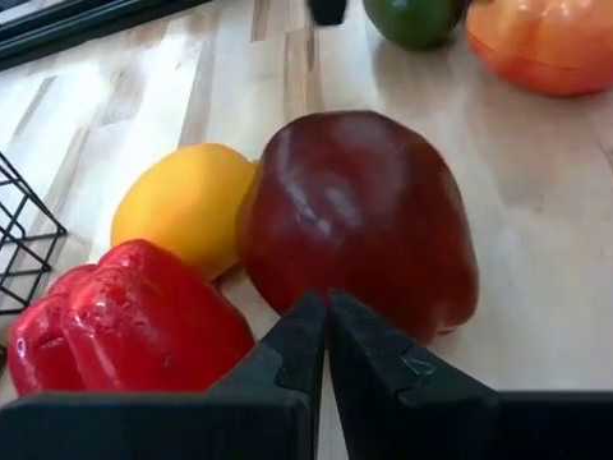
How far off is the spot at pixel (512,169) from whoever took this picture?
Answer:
The depth is 0.191 m.
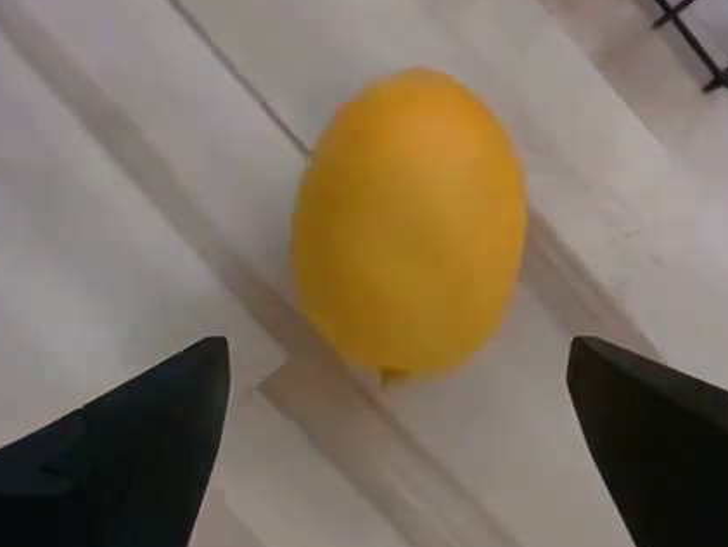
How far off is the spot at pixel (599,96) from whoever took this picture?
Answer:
The depth is 0.177 m.
